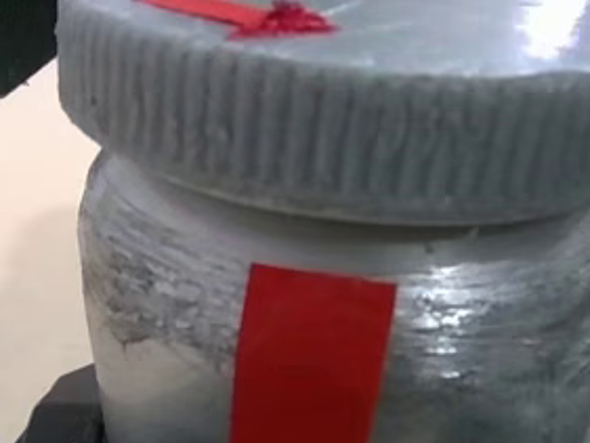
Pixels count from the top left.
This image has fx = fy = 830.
the point at (160,378) depth estimate ... 6.0 centimetres.
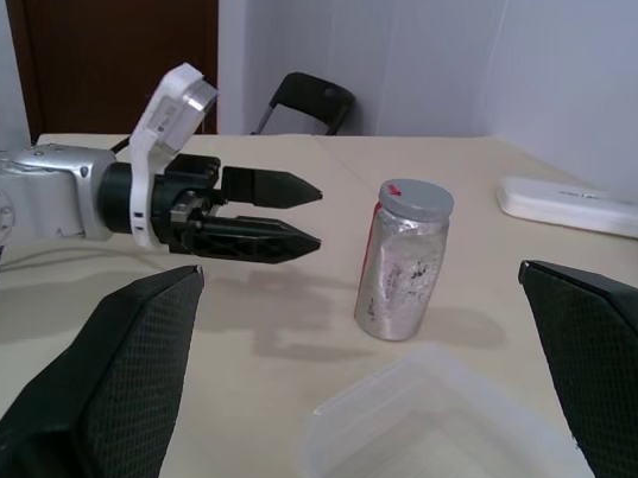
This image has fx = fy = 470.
the point at (282,285) depth estimate ... 38.1 centimetres.
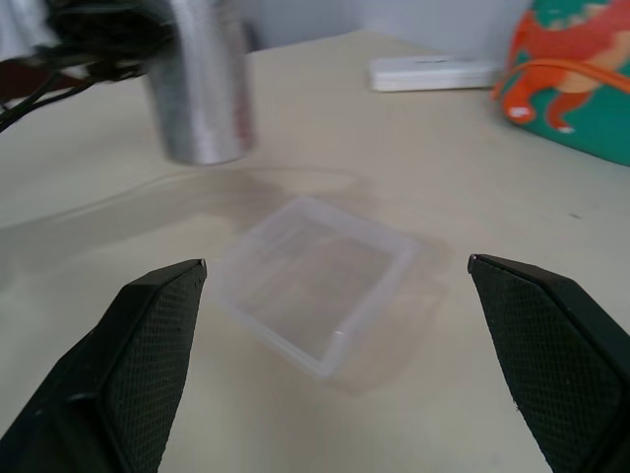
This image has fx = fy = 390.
the point at (334,407) depth estimate ... 20.6 centimetres.
